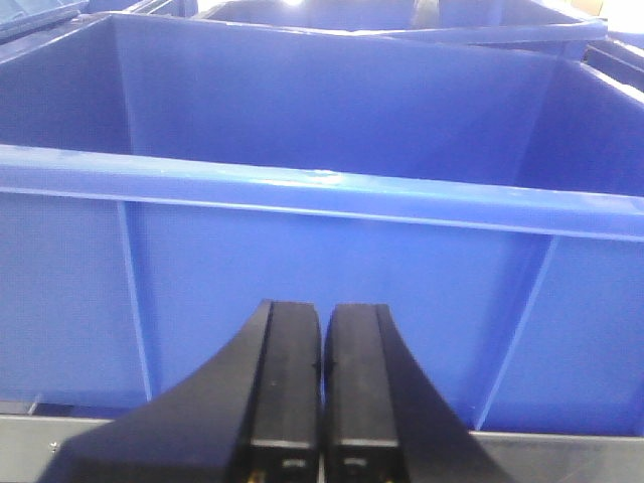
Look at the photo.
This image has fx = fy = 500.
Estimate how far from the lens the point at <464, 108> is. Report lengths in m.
Roughly 0.526 meters from the viewpoint.
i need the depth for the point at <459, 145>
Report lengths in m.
Around 0.541 meters.
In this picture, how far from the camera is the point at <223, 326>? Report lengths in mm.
I'd say 260 millimeters.
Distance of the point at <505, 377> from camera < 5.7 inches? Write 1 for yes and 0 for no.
0
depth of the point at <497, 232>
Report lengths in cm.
Estimated at 22.5 centimeters.
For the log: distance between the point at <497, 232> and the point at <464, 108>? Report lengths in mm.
The distance is about 334 millimeters.
